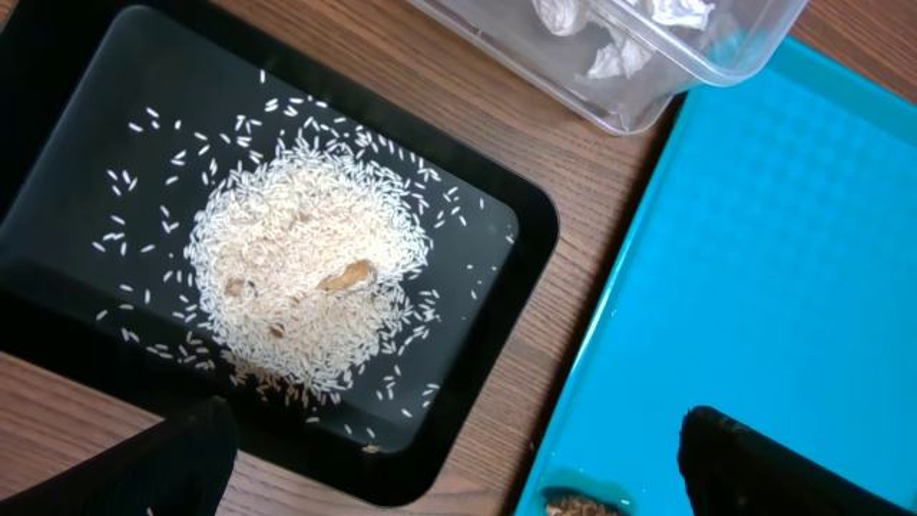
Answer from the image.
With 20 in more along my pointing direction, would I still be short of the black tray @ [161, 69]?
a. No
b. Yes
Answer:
a. No
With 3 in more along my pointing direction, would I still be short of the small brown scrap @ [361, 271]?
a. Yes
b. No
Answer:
a. Yes
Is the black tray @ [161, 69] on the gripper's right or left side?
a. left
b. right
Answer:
a. left
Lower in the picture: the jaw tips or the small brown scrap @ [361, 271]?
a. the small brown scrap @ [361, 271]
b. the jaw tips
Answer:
b. the jaw tips
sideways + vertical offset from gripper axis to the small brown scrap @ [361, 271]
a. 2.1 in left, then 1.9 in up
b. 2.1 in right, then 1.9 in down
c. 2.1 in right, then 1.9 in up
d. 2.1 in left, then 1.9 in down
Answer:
d. 2.1 in left, then 1.9 in down
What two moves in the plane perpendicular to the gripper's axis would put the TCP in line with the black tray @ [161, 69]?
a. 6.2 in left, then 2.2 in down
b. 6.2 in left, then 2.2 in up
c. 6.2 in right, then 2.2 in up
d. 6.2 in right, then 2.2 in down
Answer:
b. 6.2 in left, then 2.2 in up
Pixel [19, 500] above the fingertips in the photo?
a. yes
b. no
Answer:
b. no
